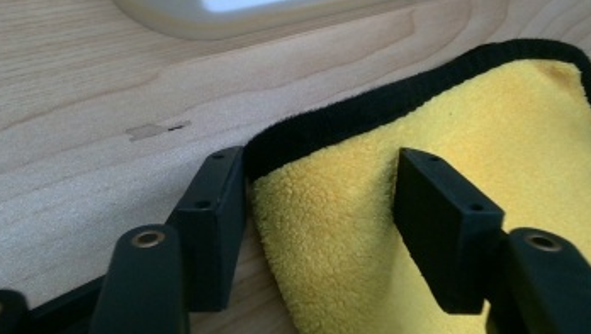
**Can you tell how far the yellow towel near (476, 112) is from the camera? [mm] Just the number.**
146

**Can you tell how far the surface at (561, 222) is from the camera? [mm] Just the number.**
140

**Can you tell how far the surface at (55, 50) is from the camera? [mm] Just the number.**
116

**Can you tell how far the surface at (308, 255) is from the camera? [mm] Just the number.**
90

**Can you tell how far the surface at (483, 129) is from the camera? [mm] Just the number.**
145

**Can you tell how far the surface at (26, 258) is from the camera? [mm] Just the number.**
91

